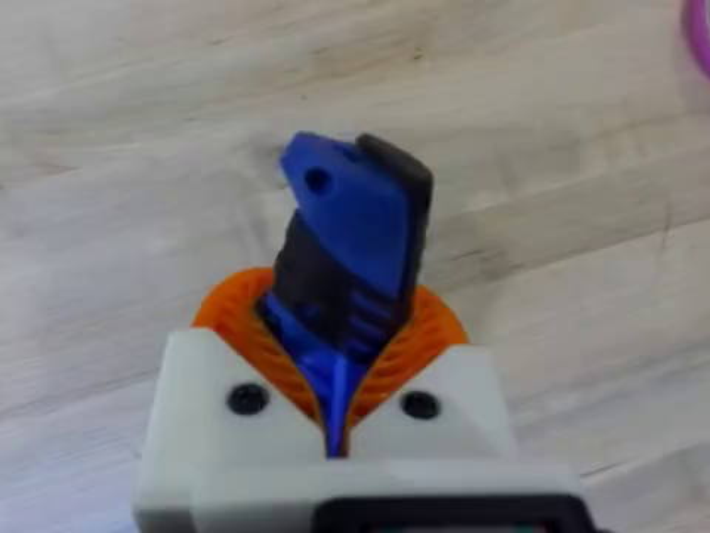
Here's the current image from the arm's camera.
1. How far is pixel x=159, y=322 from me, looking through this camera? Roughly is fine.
Its depth is about 33 centimeters.
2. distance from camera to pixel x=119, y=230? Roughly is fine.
It's 33 centimeters away.
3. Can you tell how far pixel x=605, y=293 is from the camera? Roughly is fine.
Approximately 36 centimeters.
